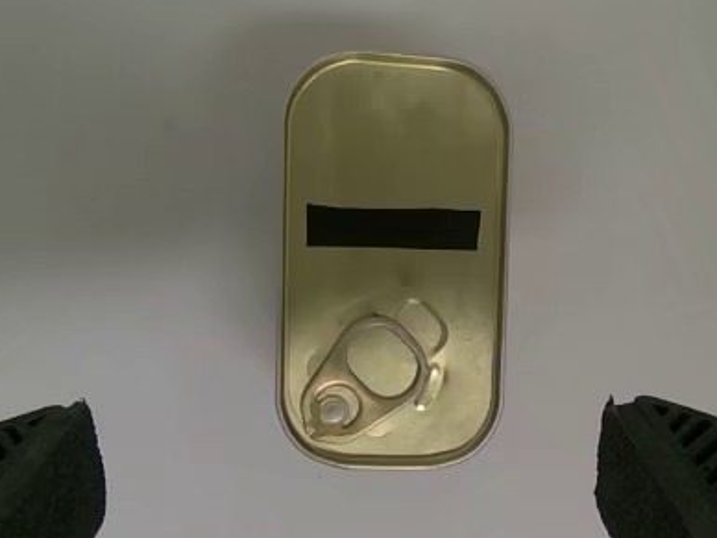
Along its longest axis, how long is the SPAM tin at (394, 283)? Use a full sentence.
The longest measurement of the SPAM tin at (394, 283) is around 3.9 in.
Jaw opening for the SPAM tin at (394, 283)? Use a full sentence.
A grasp on the SPAM tin at (394, 283) requires a jaw opening of about 2.2 in.
